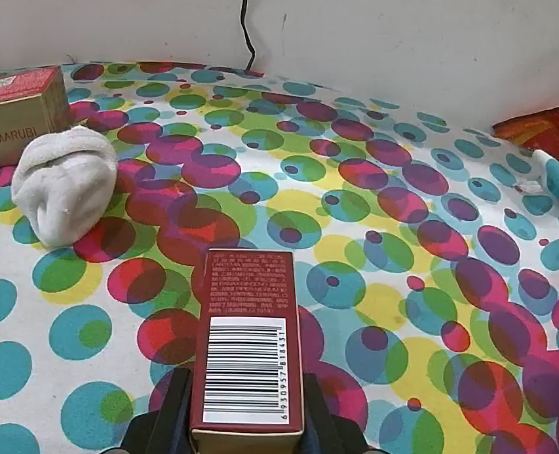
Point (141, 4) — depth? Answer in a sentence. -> The estimated depth of point (141, 4) from the camera is 27.8 centimetres.
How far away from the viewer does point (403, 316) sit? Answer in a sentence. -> Along the camera's viewing axis, point (403, 316) is 15.4 centimetres out.
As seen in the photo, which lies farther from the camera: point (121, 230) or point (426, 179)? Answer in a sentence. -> Looking at point (121, 230) and point (426, 179), the one further back is point (426, 179).
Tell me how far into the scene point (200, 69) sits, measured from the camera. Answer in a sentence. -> The camera sees point (200, 69) at a depth of 30.3 centimetres.
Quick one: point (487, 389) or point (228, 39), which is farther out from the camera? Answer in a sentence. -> Of point (228, 39) and point (487, 389), the camera is farther from point (228, 39).
